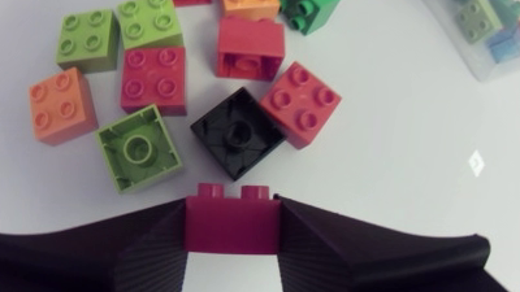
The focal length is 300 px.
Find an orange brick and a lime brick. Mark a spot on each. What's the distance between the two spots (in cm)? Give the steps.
Orange brick: at (63, 107), depth ≈ 13.1 cm
Lime brick: at (141, 148), depth ≈ 13.7 cm
Gap across the image ≈ 4.6 cm
Depth gap = 13.7 - 13.1 = 0.6 cm
Total distance = sqrt(gap across the image^2 + depth gap^2) = sqrt(4.6^2 + 0.6^2) = 4.6 cm
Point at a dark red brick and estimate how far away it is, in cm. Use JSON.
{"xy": [233, 217], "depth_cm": 9.3}
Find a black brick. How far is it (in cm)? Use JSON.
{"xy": [238, 133], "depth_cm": 13.7}
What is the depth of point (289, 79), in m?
0.144
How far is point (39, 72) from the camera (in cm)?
15.4
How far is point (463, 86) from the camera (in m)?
0.179
